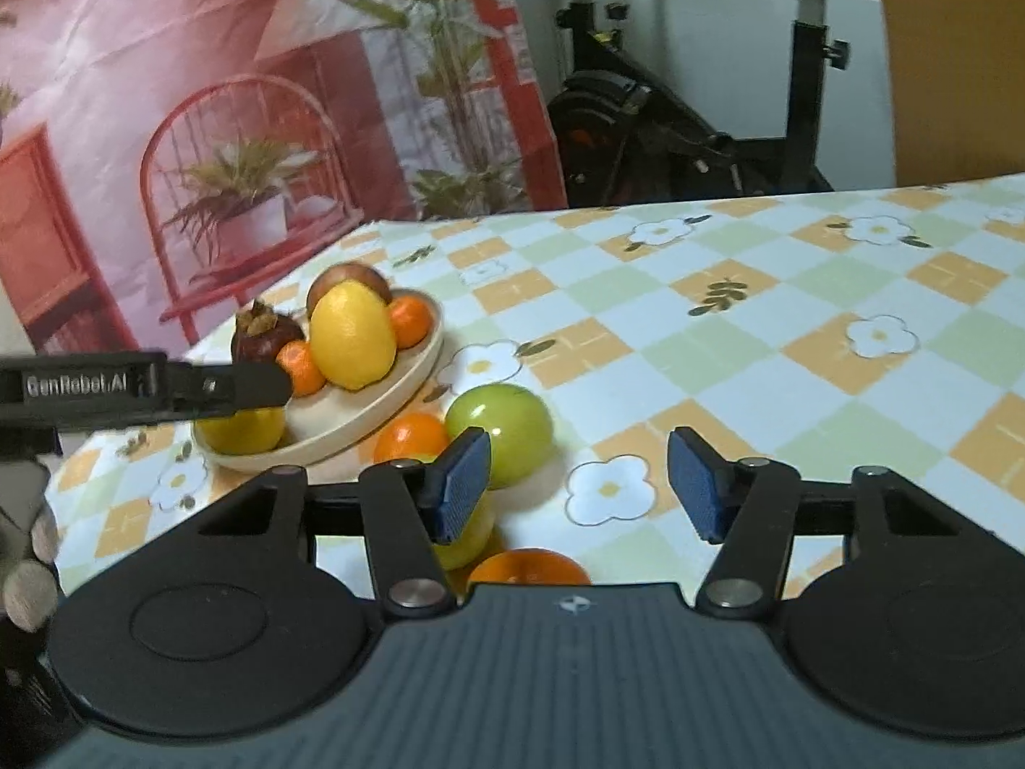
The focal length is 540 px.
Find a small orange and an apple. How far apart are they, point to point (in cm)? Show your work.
Small orange: at (532, 564), depth ≈ 15.2 cm
Apple: at (520, 427), depth ≈ 22.1 cm
Offset in the image plane ≈ 3.0 cm
Depth offset = 22.1 - 15.2 = 6.9 cm
Straight-line distance = √(offset in the image plane² + depth offset²) = √(3.0² + 6.9²) = 7.5 cm
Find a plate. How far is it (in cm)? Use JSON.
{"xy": [307, 443], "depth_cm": 25.2}
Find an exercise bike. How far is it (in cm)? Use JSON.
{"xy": [633, 143], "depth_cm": 123.4}
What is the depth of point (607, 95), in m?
1.20
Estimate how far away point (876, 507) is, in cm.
7.3
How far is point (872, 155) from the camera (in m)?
1.08
